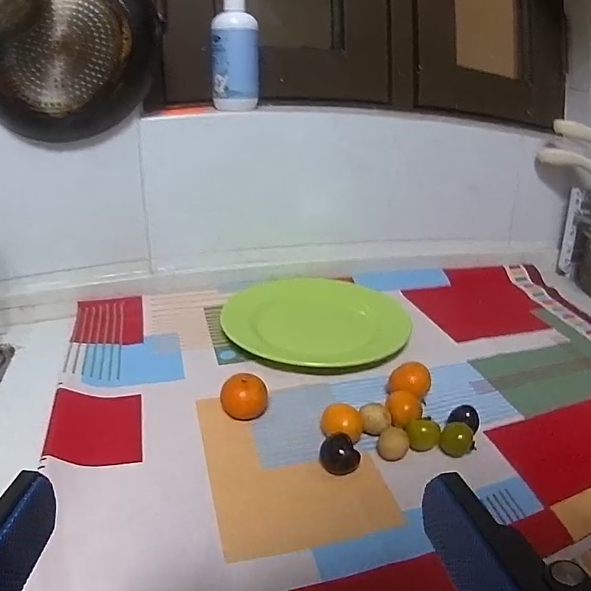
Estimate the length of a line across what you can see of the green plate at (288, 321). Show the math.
Actual size ≈ 21.2 cm
Opposite edges: (220, 323), (410, 323)
Size in the image = 410 - 220 = 190 px
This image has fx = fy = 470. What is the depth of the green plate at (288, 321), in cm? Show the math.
Distance from the camera = focal length * actual size / size in the image = 470 * 21.2 / 190 = 52.4 cm
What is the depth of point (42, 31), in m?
0.382
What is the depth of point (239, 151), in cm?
53.4
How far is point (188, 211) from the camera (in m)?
0.560
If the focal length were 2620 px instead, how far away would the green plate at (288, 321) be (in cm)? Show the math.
Distance from the camera = focal length * actual size / size in the image = 2620 * 21.2 / 190 = 292.3 cm
